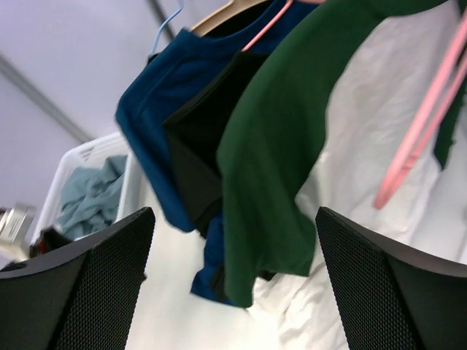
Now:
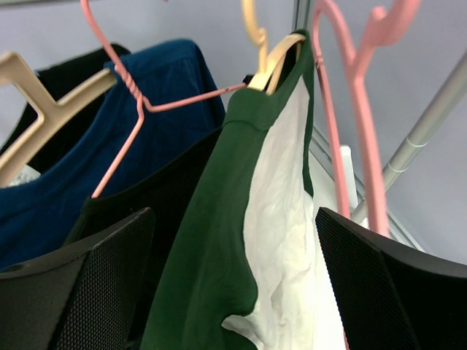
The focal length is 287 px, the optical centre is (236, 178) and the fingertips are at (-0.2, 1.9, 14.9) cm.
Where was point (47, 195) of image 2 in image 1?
[219, 53]
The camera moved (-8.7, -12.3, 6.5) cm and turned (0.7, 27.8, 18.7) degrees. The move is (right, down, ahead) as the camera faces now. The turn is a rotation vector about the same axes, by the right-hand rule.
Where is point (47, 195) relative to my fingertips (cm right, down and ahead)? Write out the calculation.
In image 1: (219, 53)
Lens distortion: small
Corrected for the turn = (219, 53) rotated by (-0.7, -27.8, -18.7) degrees = (14, 72)
Shift in y = 72 - 195 = -123 px
Pixels from centre = 72 - 178 = -106 px
Depth = (focal length × move down - pixels from centre × move ahead) / shift = (287 × (-12.3) - (-106) × 6.5) / (-123) = (-3530.1 - (-689)) / (-123) = -2841.1 / (-123) = 23.1 cm
Right of the camera ≈ -15.5 cm
Down from the camera ≈ 1.4 cm
From the fingertips = (right, down, depth) - fingertips = (-15.5, 1.4, 23.1) - (-0.2, 1.9, 14.9) = (-15.3, -0.5, 8.2) cm
Between the fingers? no
